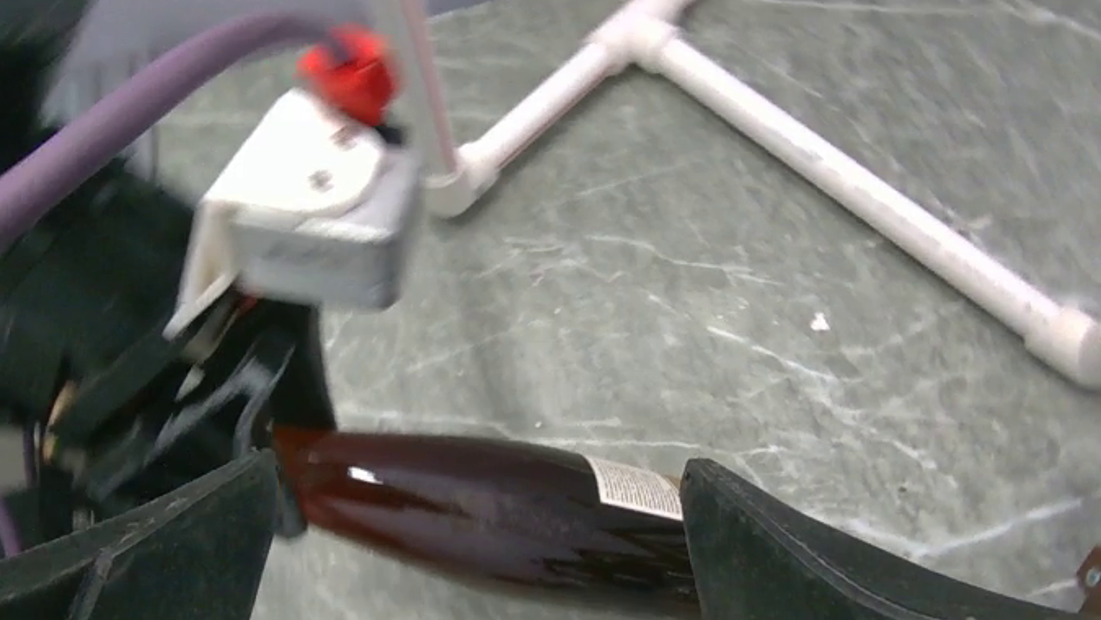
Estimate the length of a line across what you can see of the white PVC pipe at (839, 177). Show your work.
True span ≈ 30.0 cm
Edges: (660, 49), (1045, 324)
Span in pixels = √((1045 − 660)² + (324 − 49)²) = 473 px
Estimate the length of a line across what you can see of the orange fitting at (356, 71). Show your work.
True span ≈ 2.3 cm
Edges: (315, 47), (394, 94)
Span in pixels = √((394 − 315)² + (94 − 47)²) = 92 px
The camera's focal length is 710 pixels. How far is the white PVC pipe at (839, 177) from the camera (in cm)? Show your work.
Distance = focal length × true span ÷ span in pixels = 710 × 30.0 ÷ 473 = 45.0 cm
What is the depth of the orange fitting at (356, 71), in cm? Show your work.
Distance = focal length × true span ÷ span in pixels = 710 × 2.3 ÷ 92 = 17.7 cm
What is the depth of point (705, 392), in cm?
44.3
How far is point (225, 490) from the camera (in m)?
0.123
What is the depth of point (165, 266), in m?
0.214
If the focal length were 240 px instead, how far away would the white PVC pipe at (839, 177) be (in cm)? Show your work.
Distance = focal length × true span ÷ span in pixels = 240 × 30.0 ÷ 473 = 15.2 cm
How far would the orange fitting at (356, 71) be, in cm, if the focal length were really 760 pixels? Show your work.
Distance = focal length × true span ÷ span in pixels = 760 × 2.3 ÷ 92 = 19.0 cm
